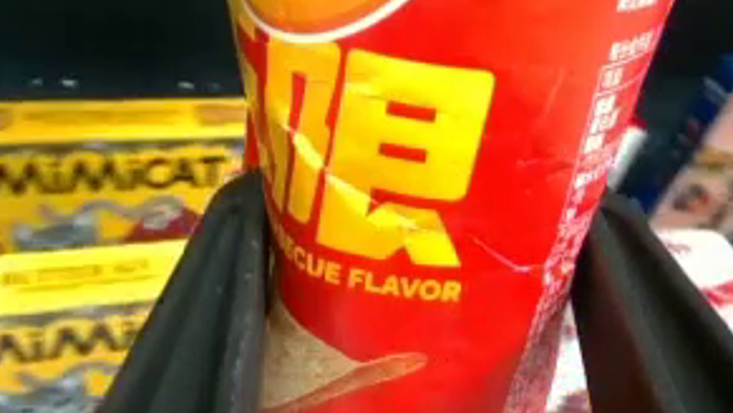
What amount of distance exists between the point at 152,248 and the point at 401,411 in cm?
25.8

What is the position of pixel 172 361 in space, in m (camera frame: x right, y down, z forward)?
(-0.022, 0.017, 0.091)

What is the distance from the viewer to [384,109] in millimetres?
90

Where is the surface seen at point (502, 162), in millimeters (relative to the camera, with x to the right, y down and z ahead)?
(15, -5, 93)

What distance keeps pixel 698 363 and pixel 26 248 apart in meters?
0.399

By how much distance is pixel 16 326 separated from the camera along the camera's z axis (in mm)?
324

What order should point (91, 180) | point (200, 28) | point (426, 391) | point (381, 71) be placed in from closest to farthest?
1. point (381, 71)
2. point (426, 391)
3. point (91, 180)
4. point (200, 28)

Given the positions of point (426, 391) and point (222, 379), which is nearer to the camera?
point (222, 379)

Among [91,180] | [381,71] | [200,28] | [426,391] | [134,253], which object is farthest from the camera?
[200,28]

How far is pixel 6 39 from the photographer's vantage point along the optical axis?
1.608 feet

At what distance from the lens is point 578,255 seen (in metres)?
0.115

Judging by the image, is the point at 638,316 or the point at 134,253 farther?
the point at 134,253

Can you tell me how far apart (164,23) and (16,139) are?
15.8 centimetres

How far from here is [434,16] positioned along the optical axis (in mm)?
84

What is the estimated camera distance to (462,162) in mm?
93

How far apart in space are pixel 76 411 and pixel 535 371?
1.038ft

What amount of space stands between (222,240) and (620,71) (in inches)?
2.13

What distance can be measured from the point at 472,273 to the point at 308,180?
0.023 metres

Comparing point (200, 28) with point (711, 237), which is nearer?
point (711, 237)

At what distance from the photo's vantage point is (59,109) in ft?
1.304

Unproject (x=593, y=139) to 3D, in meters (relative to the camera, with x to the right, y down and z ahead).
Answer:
(0.027, -0.008, 0.097)

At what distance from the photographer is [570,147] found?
0.095m

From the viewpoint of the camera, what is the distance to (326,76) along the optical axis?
9.0 centimetres
